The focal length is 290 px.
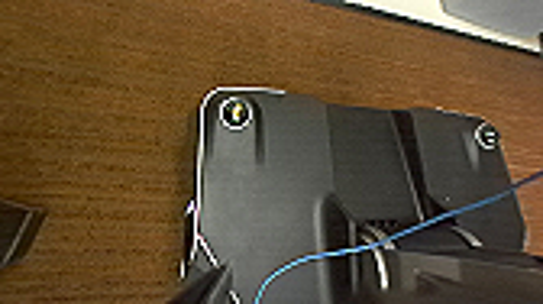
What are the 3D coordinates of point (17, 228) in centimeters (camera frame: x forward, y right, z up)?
(57.2, -49.4, -14.8)

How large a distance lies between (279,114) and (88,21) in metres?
0.573

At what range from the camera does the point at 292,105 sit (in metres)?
0.535

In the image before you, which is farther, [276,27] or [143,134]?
[276,27]

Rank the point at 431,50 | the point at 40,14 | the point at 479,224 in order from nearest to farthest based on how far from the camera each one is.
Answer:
the point at 479,224 < the point at 40,14 < the point at 431,50

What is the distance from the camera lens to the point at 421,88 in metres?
0.923

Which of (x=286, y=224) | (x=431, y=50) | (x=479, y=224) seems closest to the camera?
(x=286, y=224)

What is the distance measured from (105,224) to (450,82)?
1077mm

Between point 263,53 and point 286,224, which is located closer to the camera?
point 286,224

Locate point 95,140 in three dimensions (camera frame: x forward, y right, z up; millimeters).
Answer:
(690, -414, 27)

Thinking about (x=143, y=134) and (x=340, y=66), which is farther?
(x=340, y=66)

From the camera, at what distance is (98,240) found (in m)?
0.651

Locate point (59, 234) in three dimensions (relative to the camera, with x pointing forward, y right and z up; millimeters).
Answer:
(637, -459, -179)

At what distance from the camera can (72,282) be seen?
62.7 centimetres

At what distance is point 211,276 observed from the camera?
11.4 centimetres

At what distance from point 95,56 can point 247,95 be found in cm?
48.1

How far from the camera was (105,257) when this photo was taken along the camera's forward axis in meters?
0.648

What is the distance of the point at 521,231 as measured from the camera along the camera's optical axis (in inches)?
23.78

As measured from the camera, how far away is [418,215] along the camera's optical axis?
56.4 cm

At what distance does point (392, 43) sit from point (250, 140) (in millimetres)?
690

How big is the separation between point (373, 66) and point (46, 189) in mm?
917

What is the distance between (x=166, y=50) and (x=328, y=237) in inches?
23.76

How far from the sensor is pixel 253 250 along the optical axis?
0.438 meters
